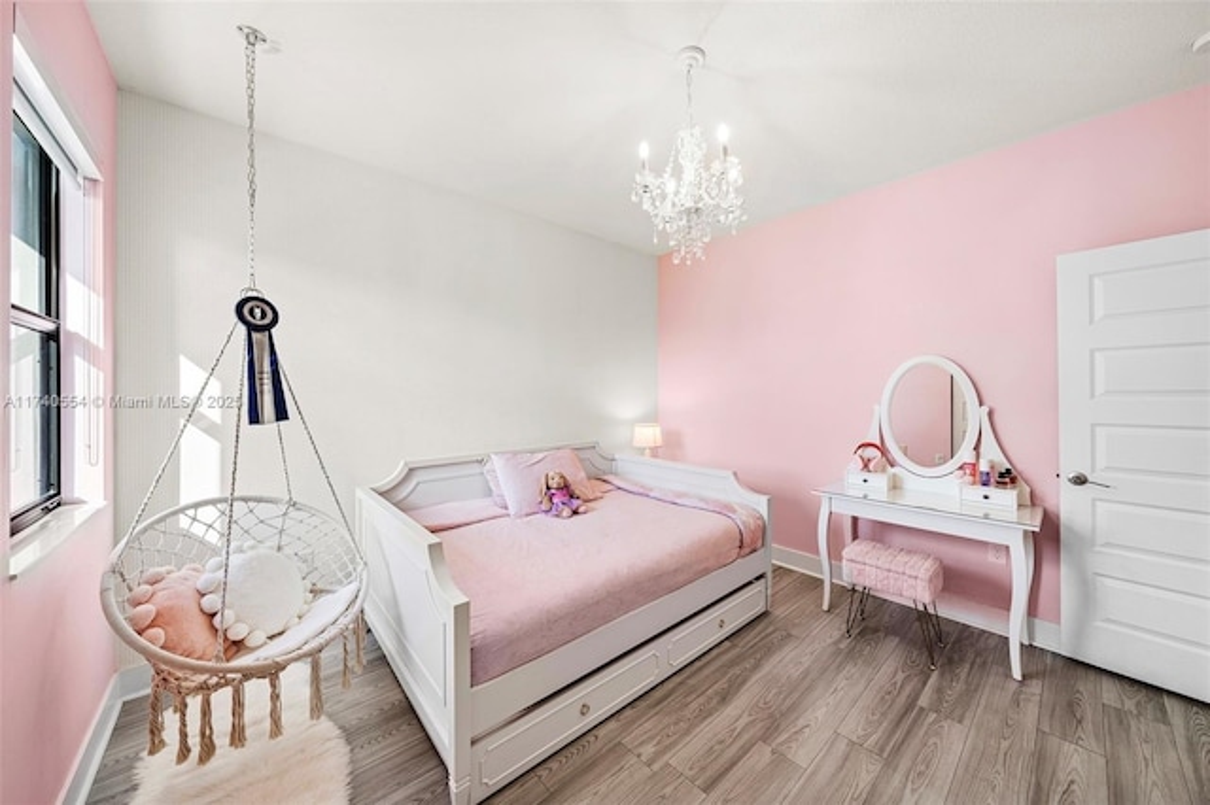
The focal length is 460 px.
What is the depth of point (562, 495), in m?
2.875
